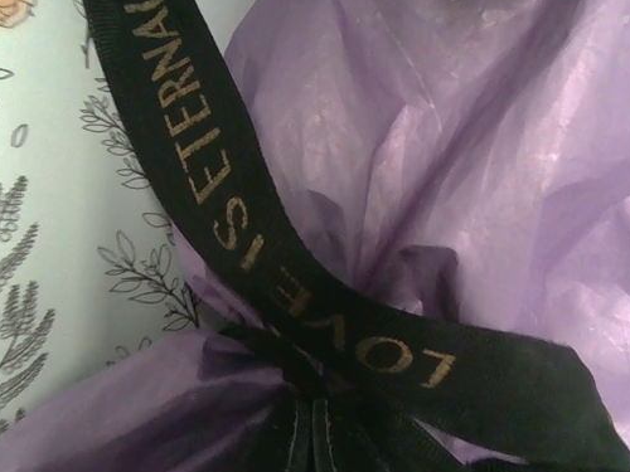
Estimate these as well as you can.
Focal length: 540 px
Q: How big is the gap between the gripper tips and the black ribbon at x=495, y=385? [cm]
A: approximately 3.2 cm
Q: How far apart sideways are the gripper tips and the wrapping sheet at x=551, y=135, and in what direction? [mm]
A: right 47 mm
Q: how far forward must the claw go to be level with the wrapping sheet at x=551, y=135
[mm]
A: approximately 39 mm
